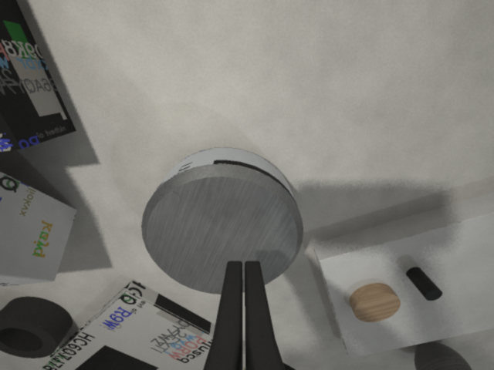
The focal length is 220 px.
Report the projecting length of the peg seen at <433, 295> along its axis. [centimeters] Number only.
1.8
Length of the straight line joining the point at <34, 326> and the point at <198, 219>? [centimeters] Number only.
17.5
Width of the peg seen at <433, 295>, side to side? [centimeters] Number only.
1.0
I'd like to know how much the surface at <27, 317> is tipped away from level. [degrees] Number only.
90
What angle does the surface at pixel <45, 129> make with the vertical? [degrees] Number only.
0
